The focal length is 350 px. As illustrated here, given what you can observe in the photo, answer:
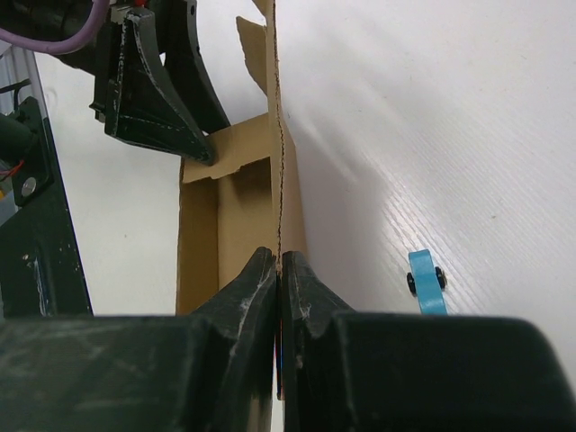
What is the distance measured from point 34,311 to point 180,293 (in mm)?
262

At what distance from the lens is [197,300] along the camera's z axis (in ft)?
1.003

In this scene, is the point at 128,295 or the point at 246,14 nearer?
the point at 128,295

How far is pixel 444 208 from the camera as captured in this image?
27.7 cm

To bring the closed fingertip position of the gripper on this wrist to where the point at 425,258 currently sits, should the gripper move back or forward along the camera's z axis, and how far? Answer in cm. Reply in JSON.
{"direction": "forward", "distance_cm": 10.1}

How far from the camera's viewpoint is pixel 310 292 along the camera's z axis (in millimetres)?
93

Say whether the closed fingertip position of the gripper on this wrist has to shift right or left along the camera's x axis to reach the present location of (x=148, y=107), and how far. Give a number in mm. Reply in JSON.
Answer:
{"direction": "left", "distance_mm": 104}

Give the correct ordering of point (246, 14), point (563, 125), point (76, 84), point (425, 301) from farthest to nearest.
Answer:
point (76, 84), point (246, 14), point (563, 125), point (425, 301)

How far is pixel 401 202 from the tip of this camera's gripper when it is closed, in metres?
0.175

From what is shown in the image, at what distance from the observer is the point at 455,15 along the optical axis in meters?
0.323

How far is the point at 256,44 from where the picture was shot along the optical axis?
0.262 m

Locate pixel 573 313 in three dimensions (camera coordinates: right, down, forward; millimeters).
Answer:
(186, 65, 225)

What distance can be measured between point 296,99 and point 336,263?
0.177m

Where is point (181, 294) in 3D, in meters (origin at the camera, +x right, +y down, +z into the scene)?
(-0.086, 0.067, 0.291)

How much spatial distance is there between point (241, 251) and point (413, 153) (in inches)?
6.94

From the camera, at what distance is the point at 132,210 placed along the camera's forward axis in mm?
413

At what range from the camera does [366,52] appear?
35.1 centimetres

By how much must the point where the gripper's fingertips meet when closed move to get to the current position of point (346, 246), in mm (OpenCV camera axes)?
(54, 9, 149)

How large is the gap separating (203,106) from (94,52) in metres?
0.095

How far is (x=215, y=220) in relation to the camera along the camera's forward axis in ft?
1.148

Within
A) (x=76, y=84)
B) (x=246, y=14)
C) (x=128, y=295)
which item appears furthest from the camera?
(x=76, y=84)

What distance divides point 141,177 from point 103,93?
17.0 centimetres

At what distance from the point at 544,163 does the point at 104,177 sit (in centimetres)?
46.7

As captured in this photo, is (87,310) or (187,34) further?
(87,310)

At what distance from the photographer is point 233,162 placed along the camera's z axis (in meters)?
0.297

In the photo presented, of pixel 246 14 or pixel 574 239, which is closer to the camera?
pixel 574 239

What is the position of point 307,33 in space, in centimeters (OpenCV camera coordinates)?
(2.4, -19.9, 39.0)
